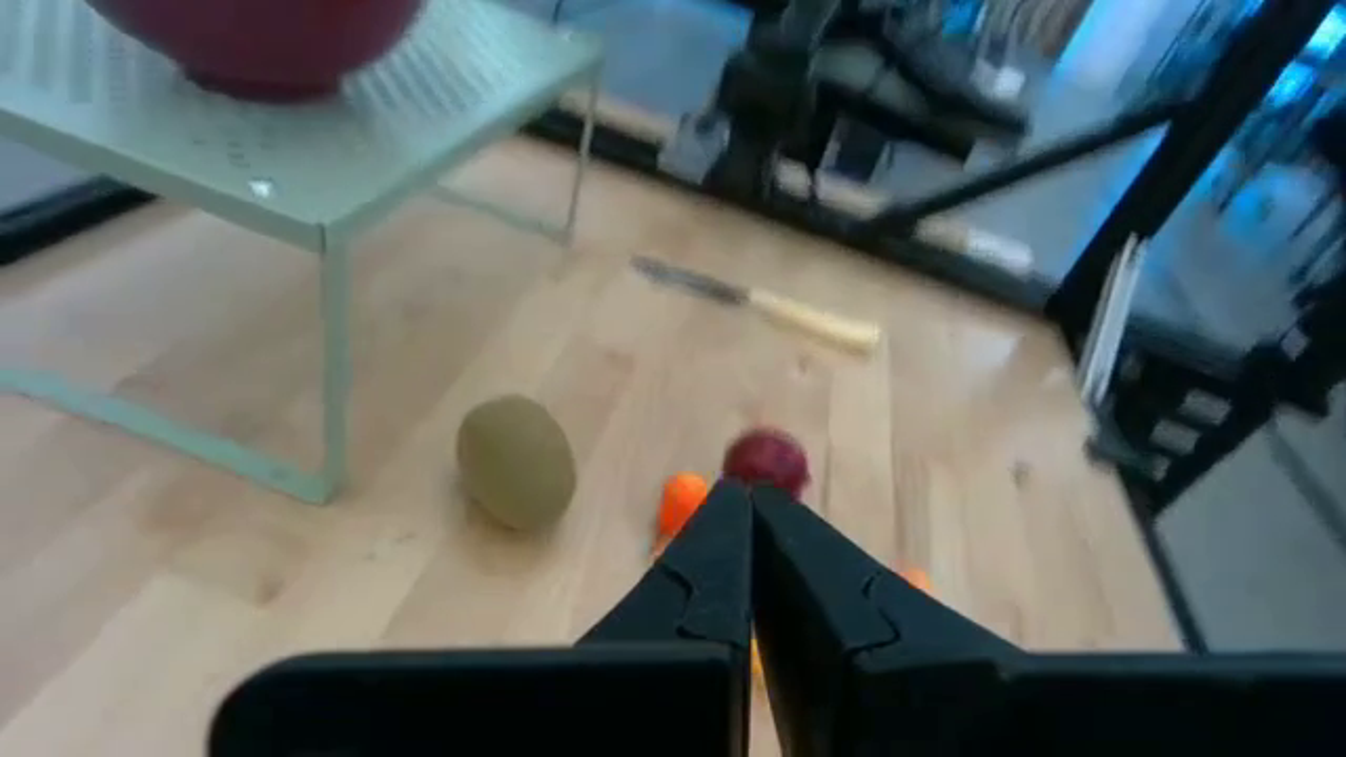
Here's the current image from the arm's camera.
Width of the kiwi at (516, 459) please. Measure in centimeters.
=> 5.5 cm.
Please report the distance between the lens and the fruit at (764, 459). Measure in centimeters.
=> 36.9 cm.
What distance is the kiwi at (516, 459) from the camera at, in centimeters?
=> 32.4 cm.
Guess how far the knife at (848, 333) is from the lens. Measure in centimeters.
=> 55.5 cm.
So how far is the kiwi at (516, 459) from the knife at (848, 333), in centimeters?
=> 32.5 cm.
